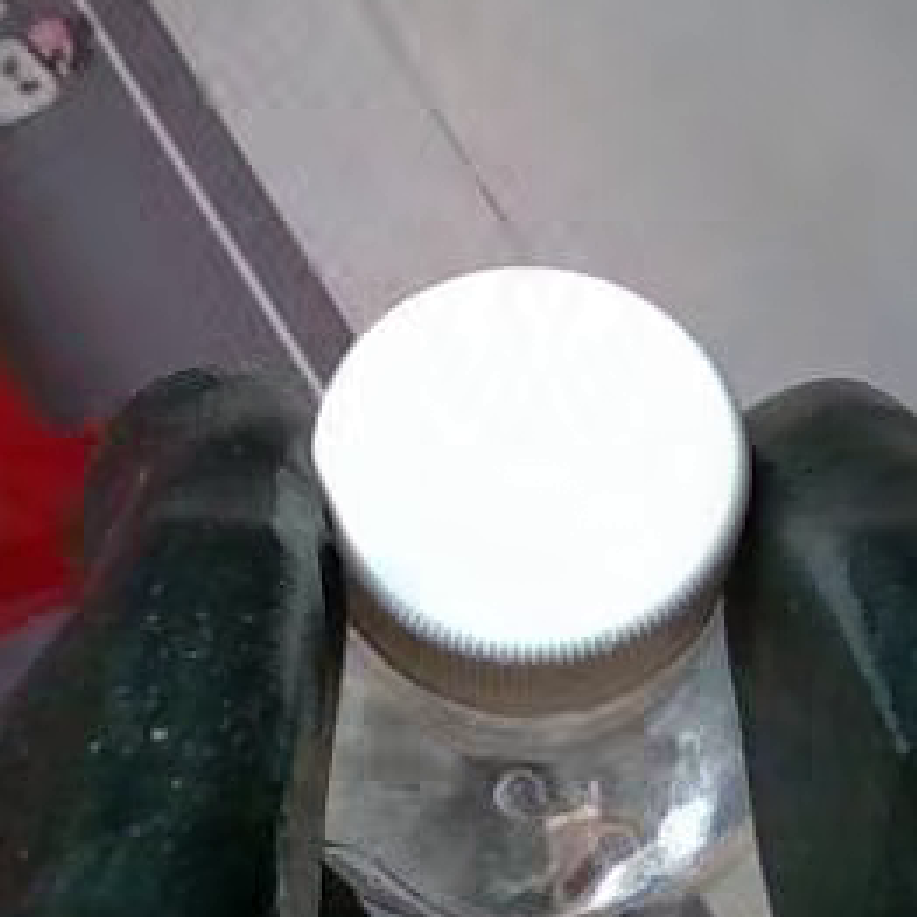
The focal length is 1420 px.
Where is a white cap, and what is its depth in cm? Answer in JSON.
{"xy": [526, 442], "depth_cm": 8.7}
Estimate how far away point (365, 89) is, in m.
0.668
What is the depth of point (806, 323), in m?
0.624
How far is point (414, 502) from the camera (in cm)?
8.5
